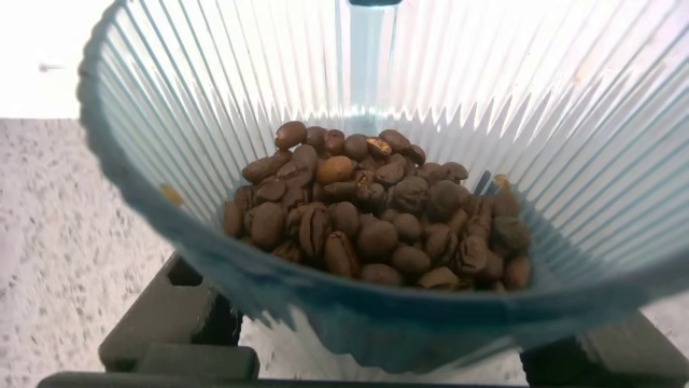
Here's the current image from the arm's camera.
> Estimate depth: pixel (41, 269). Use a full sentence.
From where the picture was taken, pixel (41, 269) is about 7.4 inches away.
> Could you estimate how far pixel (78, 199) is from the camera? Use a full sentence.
The picture puts pixel (78, 199) at a depth of 8.5 inches.
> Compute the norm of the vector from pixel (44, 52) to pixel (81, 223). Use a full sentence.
The estimated distance from pixel (81, 223) to pixel (44, 52) is 4.4 inches.
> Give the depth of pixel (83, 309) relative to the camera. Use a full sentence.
The distance from the camera to pixel (83, 309) is 7.0 inches.
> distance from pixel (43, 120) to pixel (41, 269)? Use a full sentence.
As the crow flies, pixel (43, 120) to pixel (41, 269) is 4.9 inches.
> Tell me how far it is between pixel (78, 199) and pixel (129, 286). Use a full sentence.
The direct distance between pixel (78, 199) and pixel (129, 286) works out to 2.9 inches.
